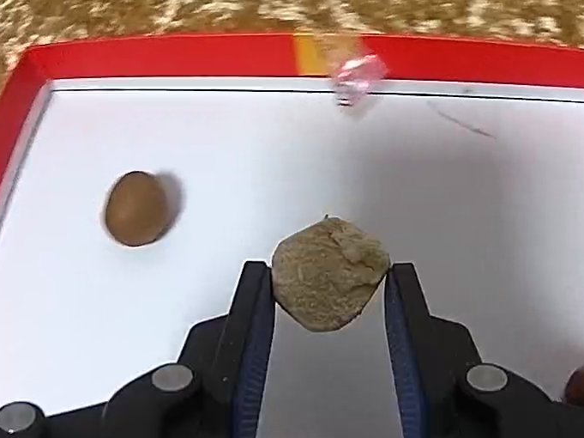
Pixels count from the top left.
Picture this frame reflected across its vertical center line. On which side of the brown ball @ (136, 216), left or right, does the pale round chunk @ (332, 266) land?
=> left
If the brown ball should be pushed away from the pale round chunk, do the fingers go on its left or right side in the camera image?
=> right
